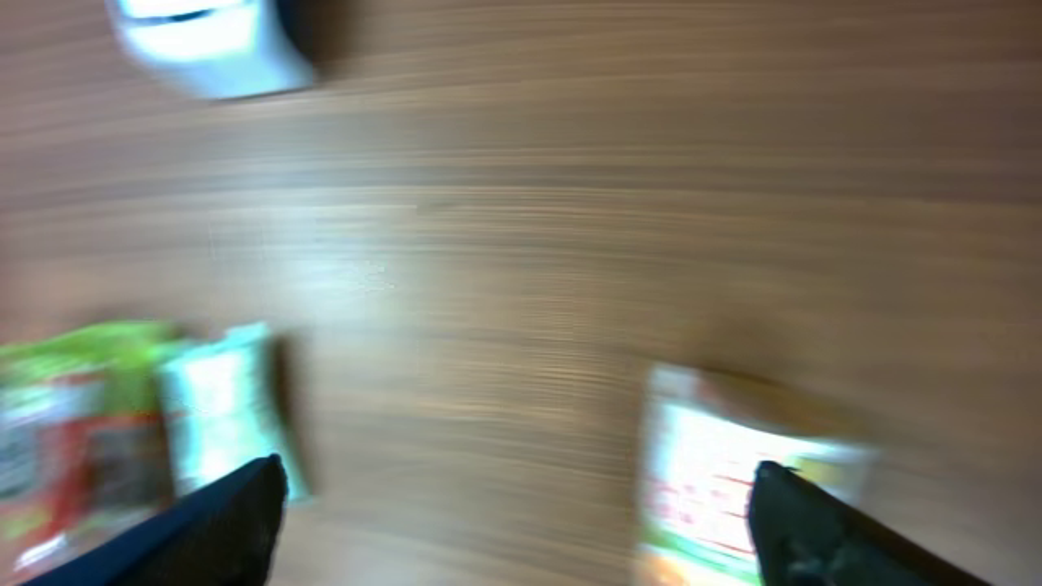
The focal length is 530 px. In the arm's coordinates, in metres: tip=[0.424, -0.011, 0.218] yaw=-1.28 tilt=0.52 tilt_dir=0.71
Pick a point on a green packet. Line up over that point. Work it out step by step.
Green packet: at (225, 428)
Where the gripper would land: (603, 365)
Offset right in the picture ~ -0.247 m
Offset up in the picture ~ -0.048 m
Picture right, in the arm's axes = (cos(yaw), sin(yaw)) = (cos(-1.28), sin(-1.28)) = (0.287, -0.958)
Picture up, in the arm's axes = (-sin(yaw), cos(yaw)) = (0.958, 0.287)
Move = offset right * picture right + offset up * picture up = -0.247 * (0.287, -0.958) + (-0.048) * (0.958, 0.287) = (-0.117, 0.223) m
Target = tip + move = (0.424, -0.011) + (-0.117, 0.223) = (0.307, 0.212) m
Distance to move = sqrt((-0.117)**2 + 0.223**2) = 0.252 m
Lined up before the move (within 0.02 m)? 0.252 >= 0.02, so no
